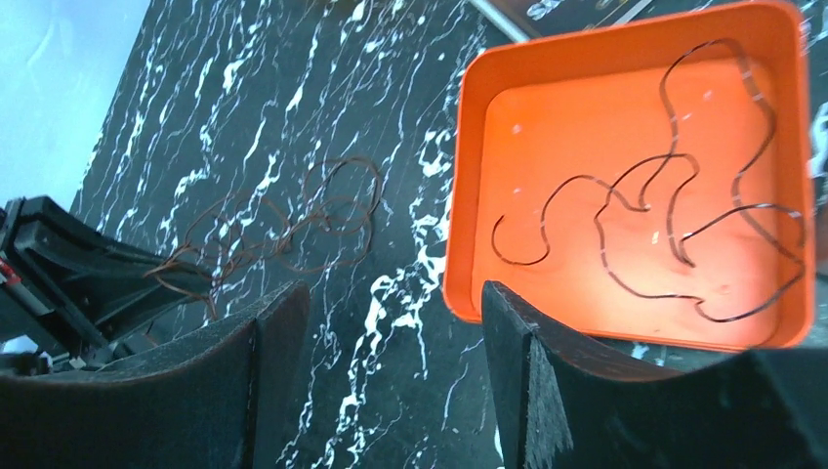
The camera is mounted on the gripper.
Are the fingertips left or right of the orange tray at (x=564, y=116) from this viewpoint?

Left

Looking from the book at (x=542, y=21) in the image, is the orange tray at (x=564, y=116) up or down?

Down

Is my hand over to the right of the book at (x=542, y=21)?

No

